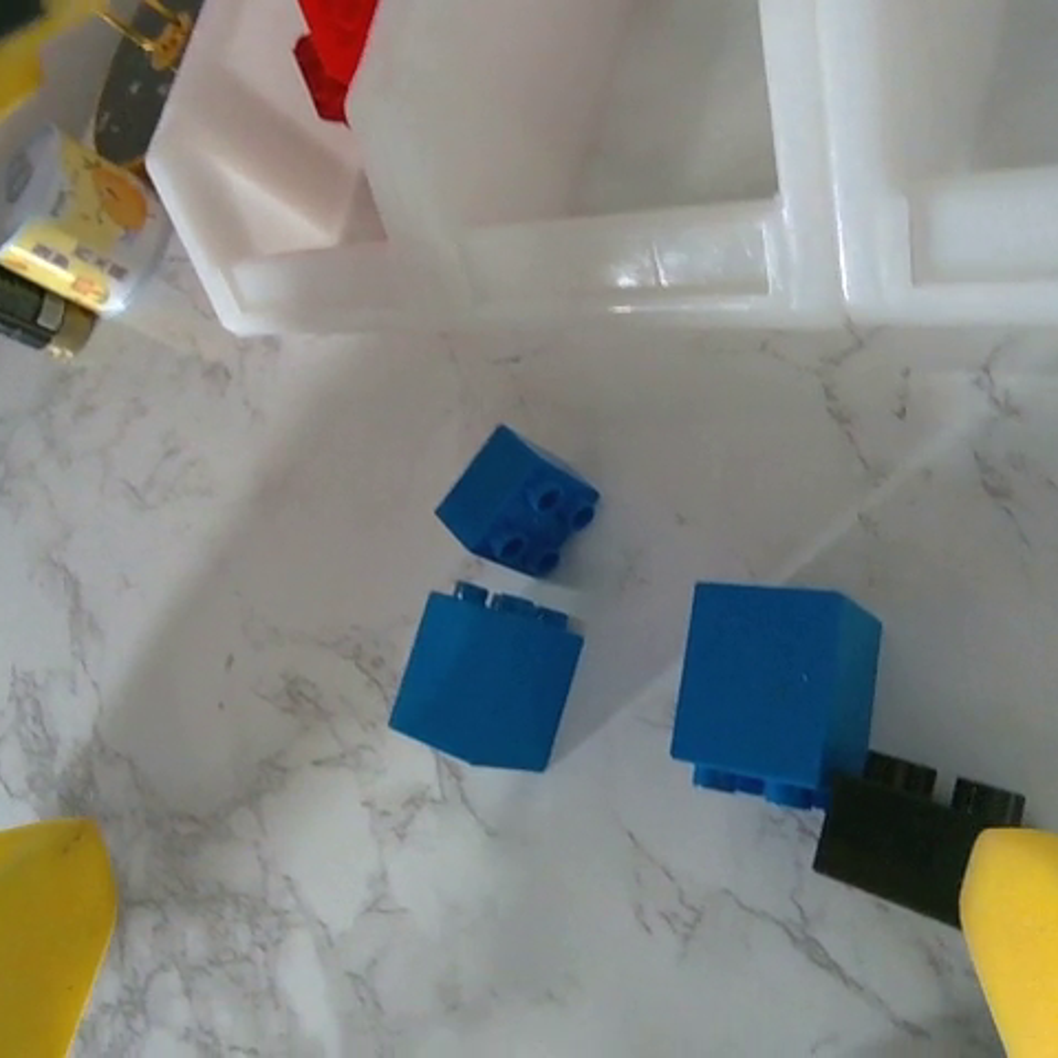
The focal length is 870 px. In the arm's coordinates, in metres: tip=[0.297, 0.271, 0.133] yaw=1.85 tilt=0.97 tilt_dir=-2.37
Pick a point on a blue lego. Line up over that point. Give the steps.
Blue lego: pixel (781, 660)
Spot straight below the gripper: (810, 879)
Gap right in the image: about -0.002 m
Gap up in the image: about 0.041 m
Image right, in the arm's axes = (cos(yaw), sin(yaw)) = (cos(1.85), sin(1.85)) = (-0.276, 0.961)
Image up, in the arm's axes = (-sin(yaw), cos(yaw)) = (-0.961, -0.276)
Move = gap right * image right + gap up * image up = -0.002 * (-0.276, 0.961) + 0.041 * (-0.961, -0.276) = (-0.039, -0.013) m
Goal = tip + move = (0.297, 0.271) + (-0.039, -0.013) = (0.258, 0.258) m
Length of the move = sqrt((-0.039)^2 + (-0.013)^2) = 0.041 m
Already lined up (within 0.02 m)? 0.041 >= 0.02, so no
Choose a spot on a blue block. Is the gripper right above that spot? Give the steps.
Blue block: pixel (521, 501)
Spot straight below the gripper: (810, 879)
Gap right in the image: about -0.066 m
Gap up in the image: about 0.093 m
Image right, in the arm's axes = (cos(yaw), sin(yaw)) = (cos(1.85), sin(1.85)) = (-0.276, 0.961)
Image up, in the arm's axes = (-sin(yaw), cos(yaw)) = (-0.961, -0.276)
Move = gap right * image right + gap up * image up = -0.066 * (-0.276, 0.961) + 0.093 * (-0.961, -0.276) = (-0.071, -0.089) m
Goal = tip + move = (0.297, 0.271) + (-0.071, -0.089) = (0.226, 0.182) m
Length of the move = sqrt((-0.071)^2 + (-0.089)^2) = 0.114 m
Lined up (within 0.02 m)? 0.114 >= 0.02, so no
